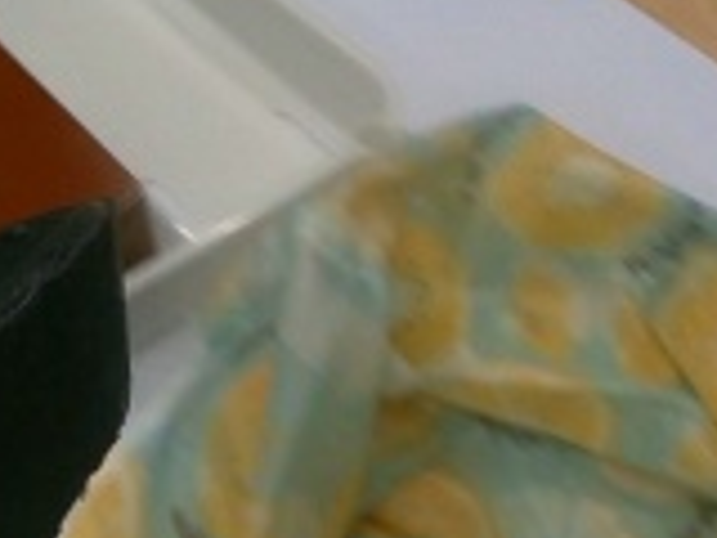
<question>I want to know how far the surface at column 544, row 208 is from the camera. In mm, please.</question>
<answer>259 mm</answer>
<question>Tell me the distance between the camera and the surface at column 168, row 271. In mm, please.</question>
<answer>263 mm</answer>
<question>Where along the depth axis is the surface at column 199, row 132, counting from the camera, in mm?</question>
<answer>345 mm</answer>
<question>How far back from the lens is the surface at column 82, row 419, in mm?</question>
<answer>86 mm</answer>
